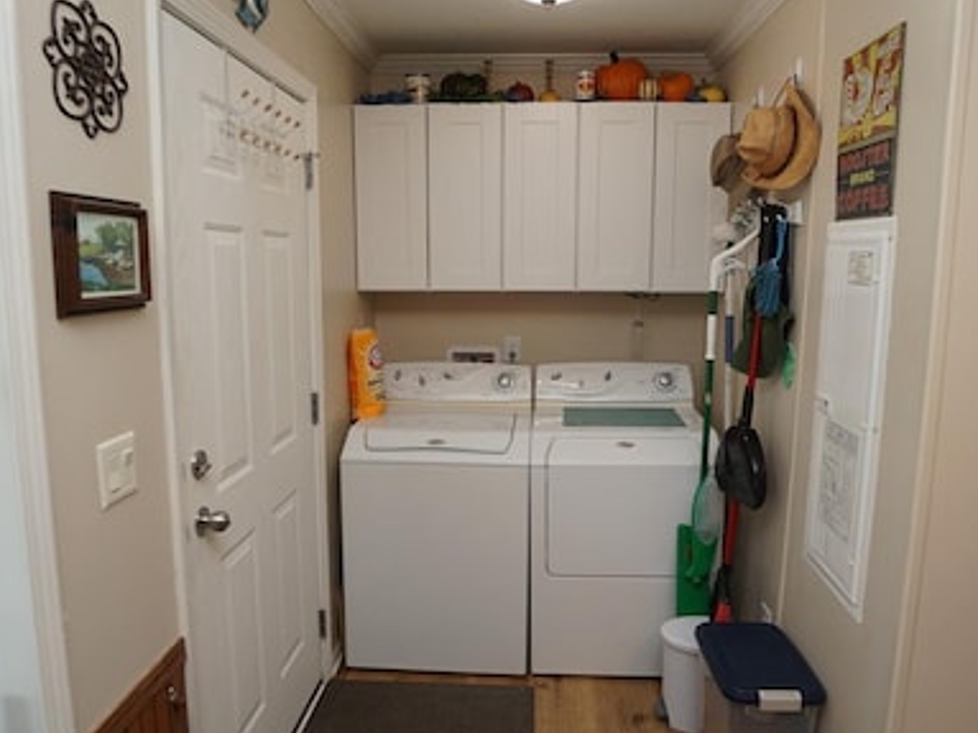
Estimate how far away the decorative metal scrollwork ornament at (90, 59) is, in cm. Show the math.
Opposite edges: (61, 0), (96, 139)
Actual span ≈ 23.7 cm
Apparent span = √((96 − 61)² + (139 − 0)²) = 143 px
Focal length ≈ 700 px
Distance from the camera = focal length × actual span / apparent span = 700 × 23.7 / 143 = 116.0 cm
